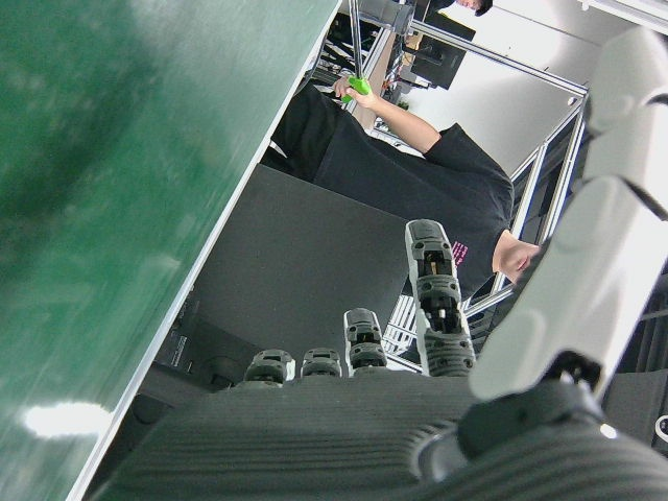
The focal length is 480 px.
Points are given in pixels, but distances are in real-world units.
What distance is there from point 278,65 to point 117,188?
0.449 feet

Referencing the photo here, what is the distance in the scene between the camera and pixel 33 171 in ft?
0.308

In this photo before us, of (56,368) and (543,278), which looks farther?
(56,368)

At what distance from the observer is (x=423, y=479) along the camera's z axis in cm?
7.0

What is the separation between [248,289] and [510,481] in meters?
0.550

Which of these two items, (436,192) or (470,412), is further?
(436,192)

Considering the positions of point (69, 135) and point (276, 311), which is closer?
point (69, 135)

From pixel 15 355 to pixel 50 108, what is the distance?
0.209 feet

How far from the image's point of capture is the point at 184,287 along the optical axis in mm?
249

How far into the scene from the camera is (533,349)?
0.073 metres

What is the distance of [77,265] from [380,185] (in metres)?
1.421

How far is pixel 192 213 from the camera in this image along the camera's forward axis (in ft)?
0.684

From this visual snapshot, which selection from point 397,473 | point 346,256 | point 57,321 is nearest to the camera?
point 397,473

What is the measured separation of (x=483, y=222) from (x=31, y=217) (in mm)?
1538

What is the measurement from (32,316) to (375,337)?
15.3cm

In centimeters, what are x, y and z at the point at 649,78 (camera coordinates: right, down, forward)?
(5.2, -2.9, 8.0)

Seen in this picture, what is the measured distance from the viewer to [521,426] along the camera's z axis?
6.7 centimetres

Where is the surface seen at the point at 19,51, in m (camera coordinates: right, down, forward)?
(-0.051, -0.032, 0.077)

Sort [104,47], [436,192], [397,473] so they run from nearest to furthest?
[397,473] → [104,47] → [436,192]

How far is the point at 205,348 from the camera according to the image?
60.7 cm

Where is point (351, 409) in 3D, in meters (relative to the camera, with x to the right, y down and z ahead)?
(0.003, 0.027, 0.084)

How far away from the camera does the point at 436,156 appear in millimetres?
1618

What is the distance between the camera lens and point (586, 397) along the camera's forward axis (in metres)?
0.066
